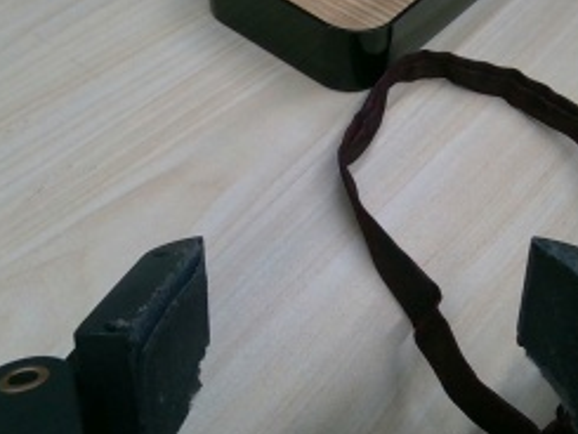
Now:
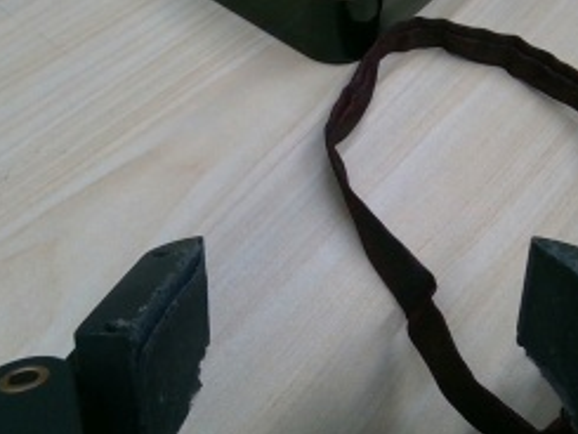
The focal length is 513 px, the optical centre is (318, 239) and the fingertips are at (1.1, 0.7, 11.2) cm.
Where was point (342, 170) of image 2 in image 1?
[353, 188]
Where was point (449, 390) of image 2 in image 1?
[454, 391]
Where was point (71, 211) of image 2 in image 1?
[101, 222]
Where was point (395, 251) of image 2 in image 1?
[402, 262]
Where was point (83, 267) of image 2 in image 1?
[111, 274]
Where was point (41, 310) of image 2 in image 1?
[72, 313]
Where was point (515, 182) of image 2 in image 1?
[514, 203]
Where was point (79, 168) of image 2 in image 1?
[108, 183]
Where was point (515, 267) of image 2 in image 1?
[514, 281]
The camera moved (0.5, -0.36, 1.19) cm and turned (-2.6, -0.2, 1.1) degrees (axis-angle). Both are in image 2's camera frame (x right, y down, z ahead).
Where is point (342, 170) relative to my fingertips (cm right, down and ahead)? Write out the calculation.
In image 1: (353, 188)
Lens distortion: small
Without the rotation = (353, 188) rotated by (2.6, 0.2, -1.1) degrees = (354, 164)
Disparity in x = 354 - 342 = 12 px
Pixels from centre = 354 - 318 = 36 px
Depth = (focal length × move right - pixels from centre × move ahead) / disparity = (513 × 0.5 - 36 × 1.19) / 12 = (256.5 - 42.84) / 12 = 213.66 / 12 = 17.8 cm
Right of the camera = (x - centre x) × depth / focal length = (342 - 318) × 17.8 / 513 = 0.8 cm
Down from the camera = (y - centre y) × depth / focal length = (170 - 239) × 17.8 / 513 = -2.4 cm
From the fingertips = (right, down, depth) - fingertips = (0.8, -2.4, 17.8) - (1.1, 0.7, 11.2) = (-0.3, -3.1, 6.6) cm
If I closed now, would that point be between the fingertips? no
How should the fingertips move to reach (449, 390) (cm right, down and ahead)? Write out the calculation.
In image 1: (454, 391)
Lens distortion: small
Without the rotation = (454, 391) rotated by (2.6, 0.2, -1.1) degrees = (457, 364)
Disparity in y = 364 - 390 = -26 px
Pixels from centre = 364 - 239 = 125 px
Depth = (focal length × move down - pixels from centre × move ahead) / disparity = (513 × (-0.36) - 125 × 1.19) / (-26) = (-184.68 - 148.75) / (-26) = -333.43 / (-26) = 12.8 cm
Right of the camera = (x - centre x) × depth / focal length = (449 - 318) × 12.8 / 513 = 3.3 cm
Down from the camera = (y - centre y) × depth / focal length = (390 - 239) × 12.8 / 513 = 3.8 cm
From the fingertips = (right, down, depth) - fingertips = (3.3, 3.8, 12.8) - (1.1, 0.7, 11.2) = (2.2, 3.1, 1.6) cm
If I closed now, would that point be between the fingertips? no
